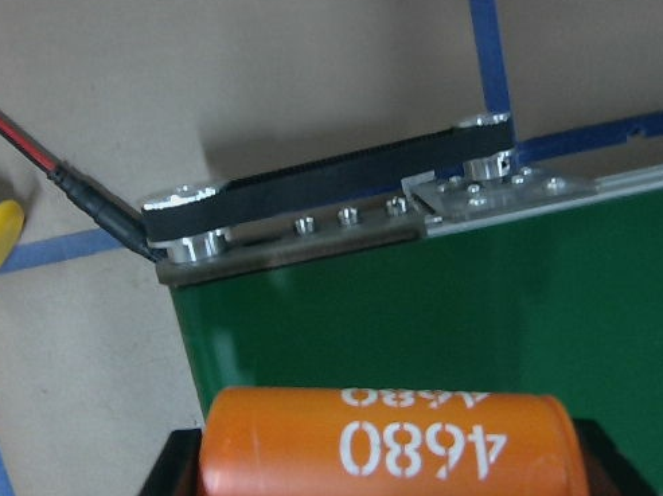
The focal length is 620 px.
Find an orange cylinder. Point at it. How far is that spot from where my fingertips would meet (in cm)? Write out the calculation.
Where the fingertips would meet: pixel (377, 442), depth ≈ 16.0 cm
Orange cylinder: pixel (312, 464), depth ≈ 12.7 cm
Forward = object depth - fingertip depth = 12.7 - 16.0 = -3.3 cm
Right of the fingertips ≈ -1.6 cm
Down from the fingertips ≈ -0.7 cm
Straight-line distance = sqrt(forward^2 + right^2 + down^2) = sqrt((-3.3)^2 + (-1.6)^2 + (-0.7)^2) = 3.7 cm
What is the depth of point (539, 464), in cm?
12.3
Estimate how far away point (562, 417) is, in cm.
13.2
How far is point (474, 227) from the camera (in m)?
0.183
